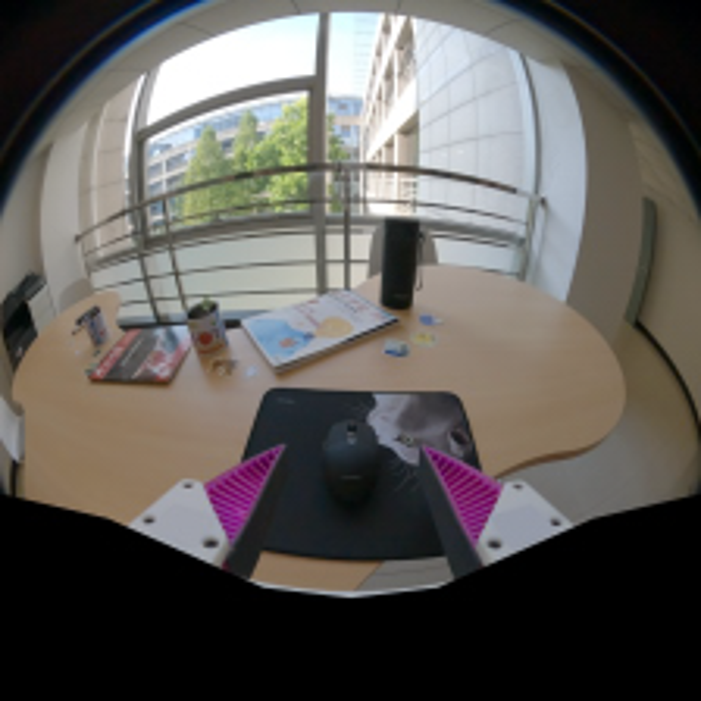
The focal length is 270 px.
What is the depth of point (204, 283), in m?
1.797
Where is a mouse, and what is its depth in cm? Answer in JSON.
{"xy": [352, 452], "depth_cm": 27.4}
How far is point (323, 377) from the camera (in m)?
0.438
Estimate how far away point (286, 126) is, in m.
1.247
